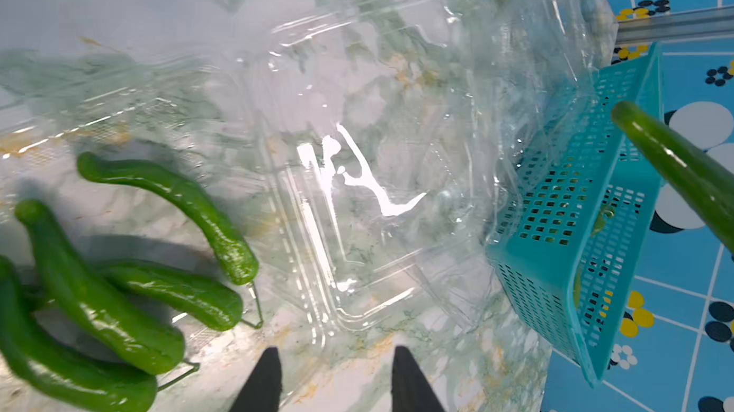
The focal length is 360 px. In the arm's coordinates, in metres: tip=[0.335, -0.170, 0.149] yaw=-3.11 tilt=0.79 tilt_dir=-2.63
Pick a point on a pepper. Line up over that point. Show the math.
Pepper: pixel (703, 182)
Where the gripper would land: (165, 237)
Error right in the image ≈ 0.158 m
Error up in the image ≈ 0.035 m
Image right, in the arm's axes = (cos(yaw), sin(yaw)) = (cos(-3.11), sin(-3.11)) = (-1.000, -0.032)
Image up, in the arm's axes = (-sin(yaw), cos(yaw)) = (0.032, -1.000)
Move = error right * image right + error up * image up = 0.158 * (-1.000, -0.032) + 0.035 * (0.032, -1.000) = (-0.157, -0.040) m
Target = tip + move = (0.335, -0.170) + (-0.157, -0.040) = (0.178, -0.210) m
Length of the move = sqrt((-0.157)^2 + (-0.040)^2) = 0.162 m
Lined up before moving (within 0.02 m)? 0.162 >= 0.02, so no
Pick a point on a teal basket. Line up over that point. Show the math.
Teal basket: pixel (547, 244)
Where the gripper would land: (165, 237)
Error right in the image ≈ 0.334 m
Error up in the image ≈ -0.061 m
Image right, in the arm's axes = (cos(yaw), sin(yaw)) = (cos(-3.11), sin(-3.11)) = (-1.000, -0.032)
Image up, in the arm's axes = (-sin(yaw), cos(yaw)) = (0.032, -1.000)
Move = error right * image right + error up * image up = 0.334 * (-1.000, -0.032) + (-0.061) * (0.032, -1.000) = (-0.336, 0.050) m
Target = tip + move = (0.335, -0.170) + (-0.336, 0.050) = (-0.001, -0.120) m
Length of the move = sqrt((-0.336)^2 + 0.050^2) = 0.340 m
Lined up before moving (within 0.02 m)? 0.340 >= 0.02, so no
